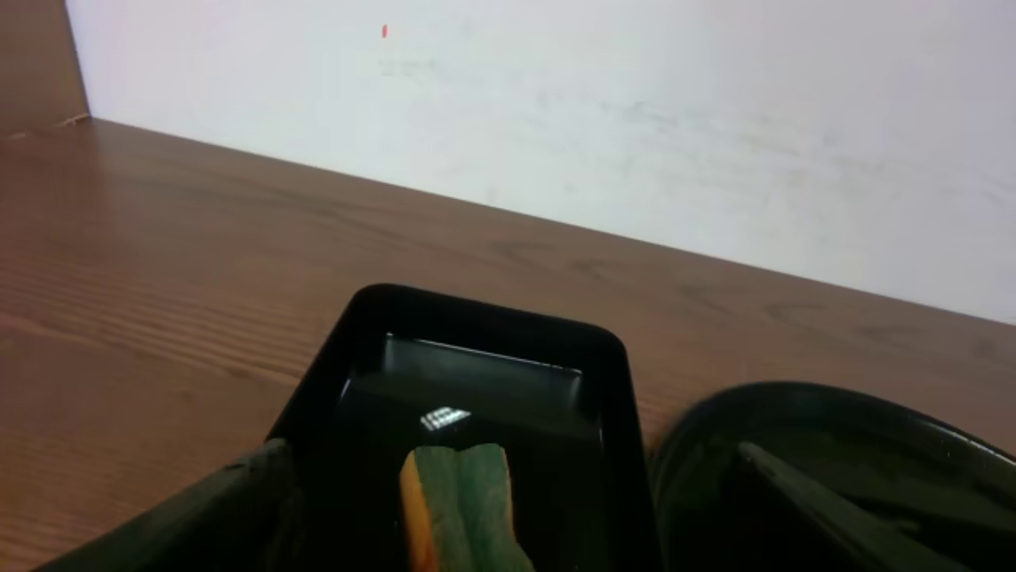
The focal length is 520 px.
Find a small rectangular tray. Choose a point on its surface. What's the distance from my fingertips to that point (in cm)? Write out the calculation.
Where the fingertips would meet: pixel (505, 470), depth ≈ 9.5 cm
Small rectangular tray: pixel (442, 371), depth ≈ 35.1 cm
Forward = object depth - fingertip depth = 35.1 - 9.5 = 25.6 cm
Right of the fingertips ≈ -4.6 cm
Down from the fingertips ≈ 2.3 cm
Distance = sqrt(forward^2 + right^2 + down^2) = sqrt(25.6^2 + (-4.6)^2 + 2.3^2) = 26.1 cm
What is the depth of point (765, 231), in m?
0.581
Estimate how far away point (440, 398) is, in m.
0.333
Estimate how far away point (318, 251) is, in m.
0.459
